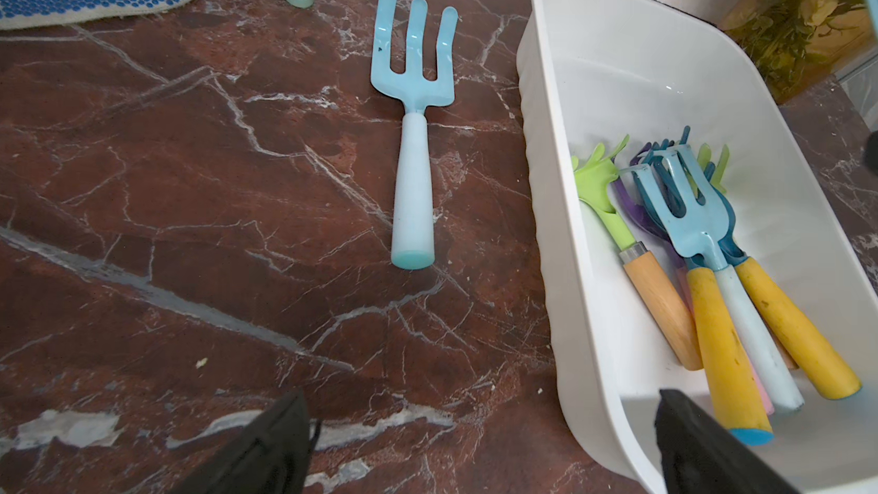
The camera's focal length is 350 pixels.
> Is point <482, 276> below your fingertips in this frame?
no
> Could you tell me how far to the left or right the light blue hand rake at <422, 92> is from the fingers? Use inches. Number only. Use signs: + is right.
-1.8
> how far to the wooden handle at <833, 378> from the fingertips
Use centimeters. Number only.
29.0
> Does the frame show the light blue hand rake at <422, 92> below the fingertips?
no
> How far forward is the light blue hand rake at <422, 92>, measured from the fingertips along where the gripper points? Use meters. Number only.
0.216
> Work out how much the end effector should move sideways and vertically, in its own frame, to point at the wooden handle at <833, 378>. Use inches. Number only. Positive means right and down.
(9.6, 4.7)
